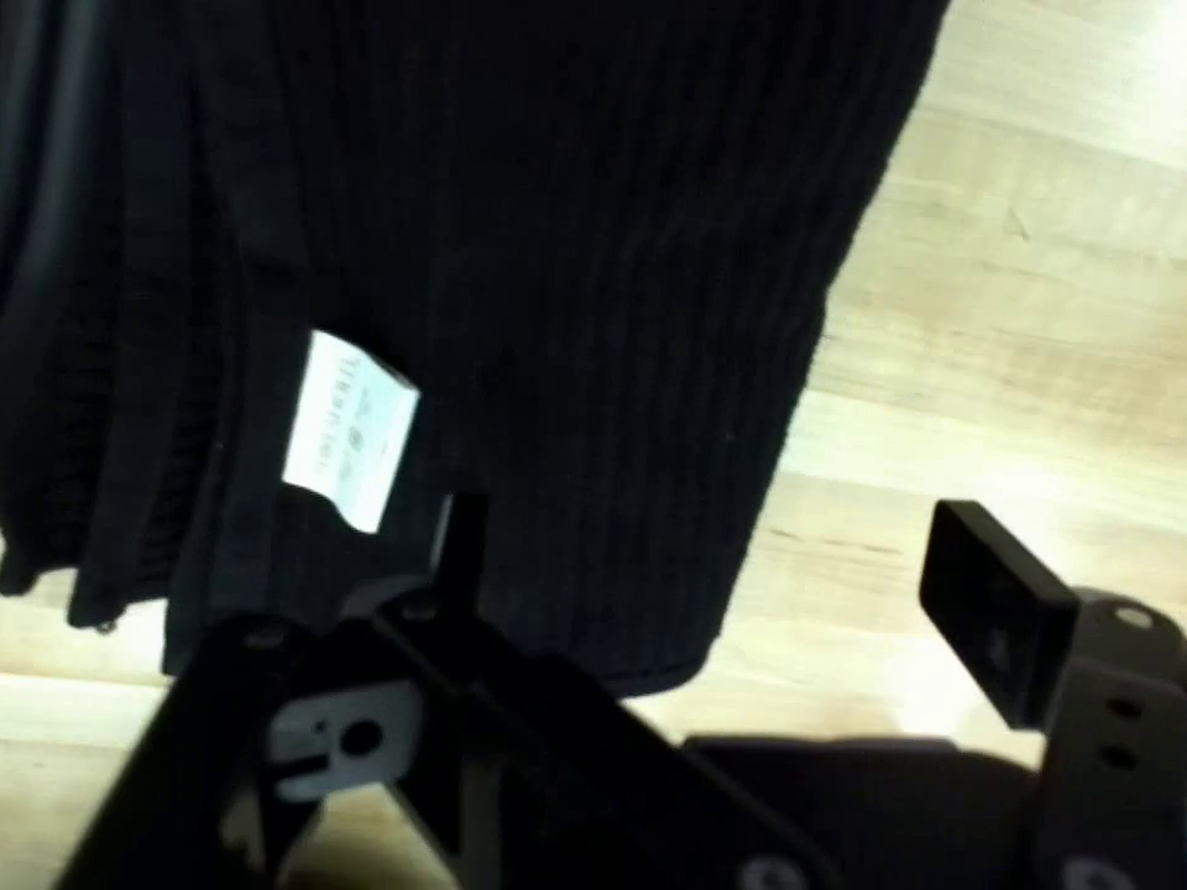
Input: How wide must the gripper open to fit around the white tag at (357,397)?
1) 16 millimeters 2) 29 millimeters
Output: 2) 29 millimeters
